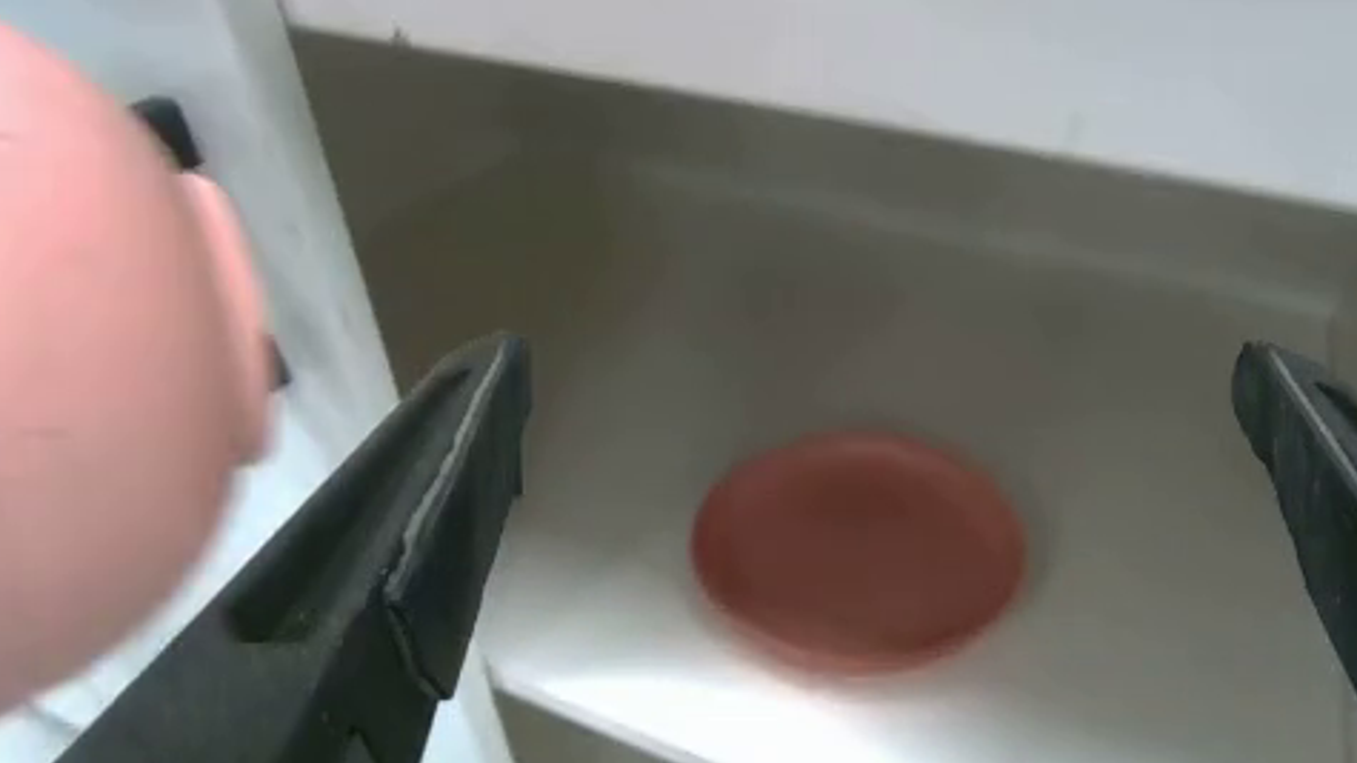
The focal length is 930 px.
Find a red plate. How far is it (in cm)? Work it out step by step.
Position in the image: (858, 550)
Opposite edges: (689, 555), (1027, 555)
Size in the image = 1027 - 689 = 338 px
Actual size ≈ 16.9 cm
Depth = focal length * actual size / size in the image = 930 * 16.9 / 338 = 46.5 cm
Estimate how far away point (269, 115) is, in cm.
27.0
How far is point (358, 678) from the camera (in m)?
0.079
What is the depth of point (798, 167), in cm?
75.7
